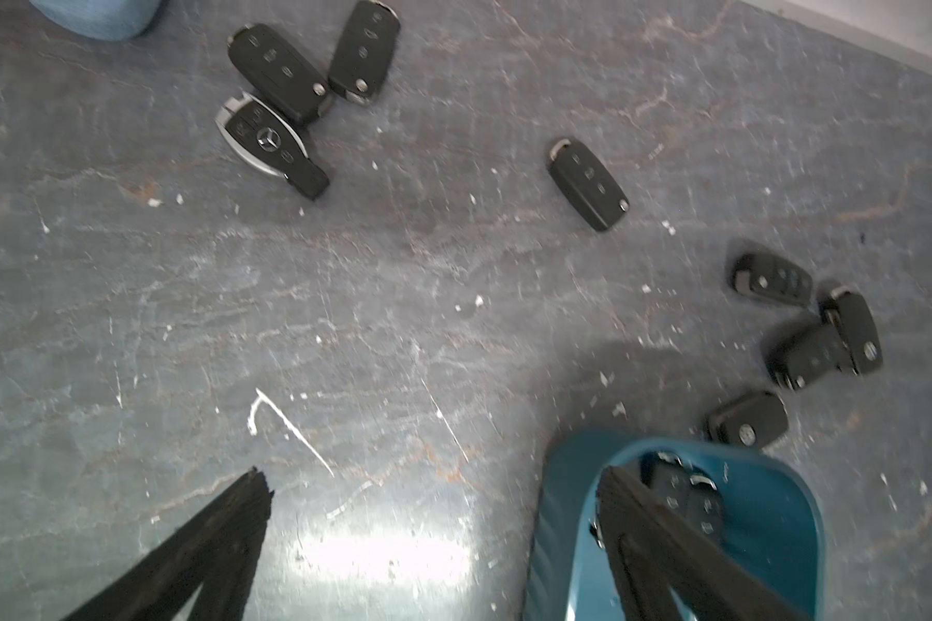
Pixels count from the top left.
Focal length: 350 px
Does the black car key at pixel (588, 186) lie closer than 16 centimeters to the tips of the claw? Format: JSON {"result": false}
